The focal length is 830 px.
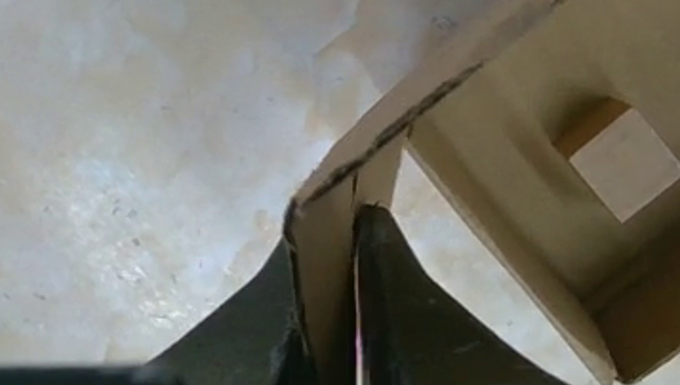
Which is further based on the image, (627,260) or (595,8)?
(627,260)

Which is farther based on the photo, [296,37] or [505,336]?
[296,37]

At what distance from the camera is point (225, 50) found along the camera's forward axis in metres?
0.26

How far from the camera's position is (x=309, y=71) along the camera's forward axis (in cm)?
25.8

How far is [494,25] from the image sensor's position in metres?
0.25

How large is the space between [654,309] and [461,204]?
0.220 ft

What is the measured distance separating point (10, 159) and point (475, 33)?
154mm

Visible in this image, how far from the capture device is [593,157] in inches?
9.75

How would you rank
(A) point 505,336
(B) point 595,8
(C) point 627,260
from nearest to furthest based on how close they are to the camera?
(A) point 505,336 → (B) point 595,8 → (C) point 627,260

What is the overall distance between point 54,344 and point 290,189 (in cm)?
9.9

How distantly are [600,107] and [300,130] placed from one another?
95 mm

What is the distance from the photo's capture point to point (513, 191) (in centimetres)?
26.9

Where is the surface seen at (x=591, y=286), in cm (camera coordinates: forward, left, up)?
(27.8, -8.4, -3.1)

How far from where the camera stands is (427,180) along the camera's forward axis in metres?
0.27

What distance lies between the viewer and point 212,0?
0.823 ft

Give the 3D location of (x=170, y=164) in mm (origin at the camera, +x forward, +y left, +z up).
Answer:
(268, 55, 9)

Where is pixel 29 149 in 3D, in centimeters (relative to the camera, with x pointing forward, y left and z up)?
(26.5, 10.0, 1.4)

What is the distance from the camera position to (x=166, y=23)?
0.829 feet

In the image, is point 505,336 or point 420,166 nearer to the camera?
point 505,336

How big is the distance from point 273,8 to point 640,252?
14.4 centimetres

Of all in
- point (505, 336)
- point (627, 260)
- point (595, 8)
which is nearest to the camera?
point (505, 336)

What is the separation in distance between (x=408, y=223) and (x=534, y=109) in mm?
55

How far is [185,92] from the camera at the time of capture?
10.24 inches
